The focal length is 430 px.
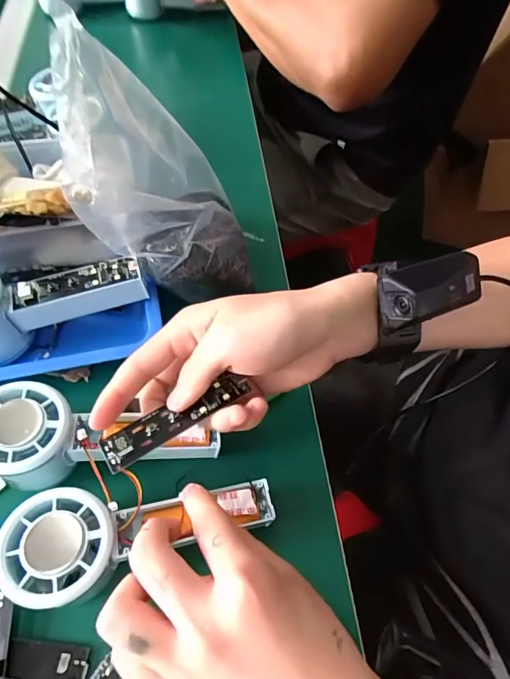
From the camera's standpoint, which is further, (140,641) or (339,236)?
(339,236)

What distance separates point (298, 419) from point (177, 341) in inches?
4.66

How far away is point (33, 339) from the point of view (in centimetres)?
34.6

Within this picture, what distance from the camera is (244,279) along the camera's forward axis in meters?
0.365

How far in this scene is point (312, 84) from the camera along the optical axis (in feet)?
1.486

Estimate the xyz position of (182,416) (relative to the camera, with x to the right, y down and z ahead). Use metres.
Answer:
(-0.043, 0.046, 0.254)

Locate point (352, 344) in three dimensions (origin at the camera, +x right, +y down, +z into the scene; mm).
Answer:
(62, 3, 270)

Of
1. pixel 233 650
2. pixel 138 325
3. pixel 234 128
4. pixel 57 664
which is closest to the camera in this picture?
pixel 233 650

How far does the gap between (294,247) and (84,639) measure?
0.712 metres

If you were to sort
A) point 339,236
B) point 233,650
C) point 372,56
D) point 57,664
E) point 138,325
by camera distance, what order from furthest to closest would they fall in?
point 339,236 → point 372,56 → point 138,325 → point 57,664 → point 233,650

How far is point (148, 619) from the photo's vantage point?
7.41 inches

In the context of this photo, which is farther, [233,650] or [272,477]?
[272,477]

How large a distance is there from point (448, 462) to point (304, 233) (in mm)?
516

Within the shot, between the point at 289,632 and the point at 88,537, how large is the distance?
118 mm

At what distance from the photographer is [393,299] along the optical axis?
236 mm

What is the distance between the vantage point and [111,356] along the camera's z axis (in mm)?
320

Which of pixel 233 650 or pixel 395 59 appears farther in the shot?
pixel 395 59

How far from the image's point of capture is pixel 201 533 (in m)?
0.216

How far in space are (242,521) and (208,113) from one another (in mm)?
584

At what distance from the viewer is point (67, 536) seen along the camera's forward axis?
231 mm

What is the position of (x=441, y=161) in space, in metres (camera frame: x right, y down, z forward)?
(0.511, -0.485, 1.163)

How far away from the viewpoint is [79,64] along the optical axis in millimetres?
253

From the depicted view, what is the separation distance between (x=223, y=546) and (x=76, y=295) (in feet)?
0.689
